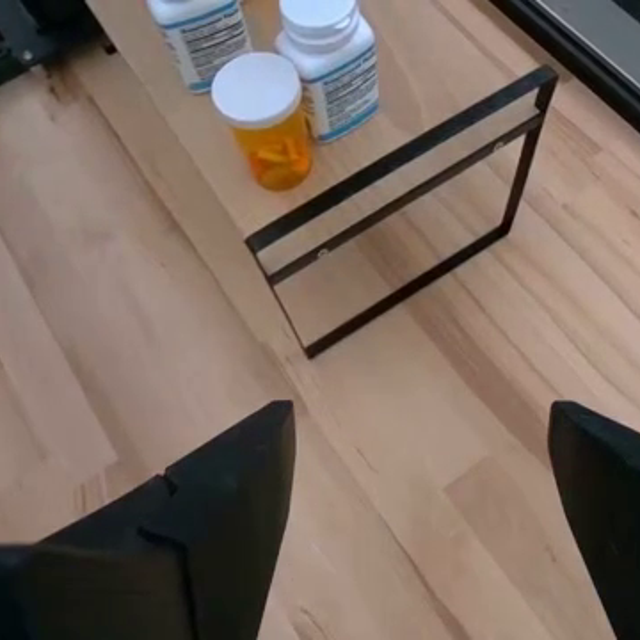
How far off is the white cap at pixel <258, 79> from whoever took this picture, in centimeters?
29.5 cm from the camera.
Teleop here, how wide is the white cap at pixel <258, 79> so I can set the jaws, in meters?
Somewhere near 0.045 m.
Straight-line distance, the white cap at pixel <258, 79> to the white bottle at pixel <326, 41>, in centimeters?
About 3.9 cm.
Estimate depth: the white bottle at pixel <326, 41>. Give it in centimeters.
I'd say 29.1 cm.
